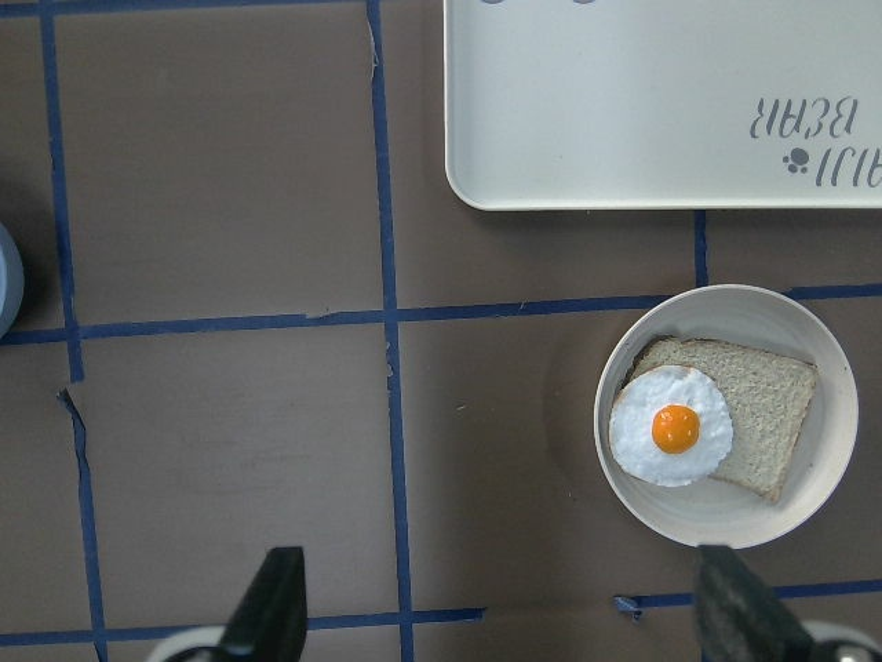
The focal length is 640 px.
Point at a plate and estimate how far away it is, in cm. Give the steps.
Position in the image: (709, 510)
Endpoints: (594, 407), (855, 423)
Apparent size = sqrt((855 - 594)^2 + (423 - 407)^2) = 261 px
True size: about 19.9 cm
Distance from the camera = focal length * true size / apparent size = 640 * 19.9 / 261 = 48.8 cm
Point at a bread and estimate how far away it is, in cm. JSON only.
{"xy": [766, 386], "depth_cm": 47.9}
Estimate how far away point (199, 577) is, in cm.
50.1
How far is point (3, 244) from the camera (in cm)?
45.6
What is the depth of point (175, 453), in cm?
49.5
